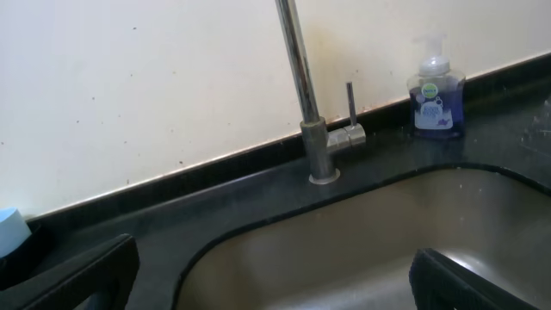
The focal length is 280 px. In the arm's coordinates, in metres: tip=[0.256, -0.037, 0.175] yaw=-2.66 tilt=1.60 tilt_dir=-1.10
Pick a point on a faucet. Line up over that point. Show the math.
Faucet: pixel (300, 86)
Going straight down, the gripper lands: below the image
Gap right in the image: about 0.025 m
Gap up in the image: about 0.299 m
Image right, in the arm's axes = (cos(yaw), sin(yaw)) = (cos(-2.66), sin(-2.66)) = (-0.886, -0.463)
Image up, in the arm's axes = (-sin(yaw), cos(yaw)) = (0.463, -0.886)
Move = gap right * image right + gap up * image up = 0.025 * (-0.886, -0.463) + 0.299 * (0.463, -0.886) = (0.116, -0.276) m
Goal = tip + move = (0.256, -0.037) + (0.116, -0.276) = (0.372, -0.313) m
Distance to move = sqrt(0.116^2 + (-0.276)^2) = 0.299 m
Lined up already (within 0.02 m)? 0.299 >= 0.02, so no
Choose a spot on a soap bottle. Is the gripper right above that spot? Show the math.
Soap bottle: pixel (439, 98)
Going straight down, the gripper lands: below the image
Gap right in the image: about 0.213 m
Gap up in the image: about 0.337 m
Image right, in the arm's axes = (cos(yaw), sin(yaw)) = (cos(-2.66), sin(-2.66)) = (-0.886, -0.463)
Image up, in the arm's axes = (-sin(yaw), cos(yaw)) = (0.463, -0.886)
Move = gap right * image right + gap up * image up = 0.213 * (-0.886, -0.463) + 0.337 * (0.463, -0.886) = (-0.033, -0.397) m
Goal = tip + move = (0.256, -0.037) + (-0.033, -0.397) = (0.223, -0.434) m
Distance to move = sqrt((-0.033)^2 + (-0.397)^2) = 0.398 m
Lined up (within 0.02 m)? 0.398 >= 0.02, so no
